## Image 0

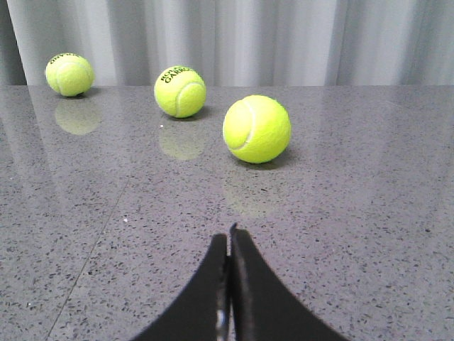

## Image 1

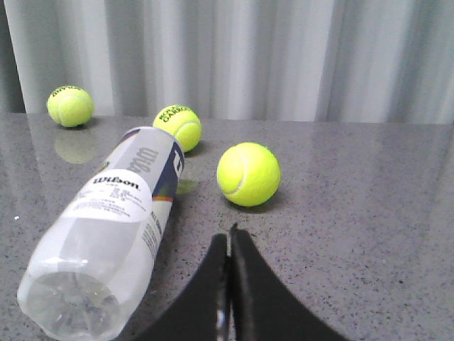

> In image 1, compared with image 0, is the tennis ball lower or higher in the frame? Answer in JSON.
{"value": "lower"}
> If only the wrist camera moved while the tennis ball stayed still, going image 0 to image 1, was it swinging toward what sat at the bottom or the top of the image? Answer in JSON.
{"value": "the top"}
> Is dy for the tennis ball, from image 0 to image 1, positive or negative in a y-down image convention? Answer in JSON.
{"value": "positive"}
